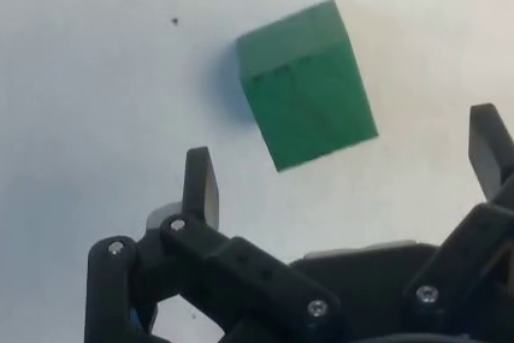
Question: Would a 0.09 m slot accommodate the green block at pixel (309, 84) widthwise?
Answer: Yes.

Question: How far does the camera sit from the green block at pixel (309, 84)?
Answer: Maybe 0.301 m.

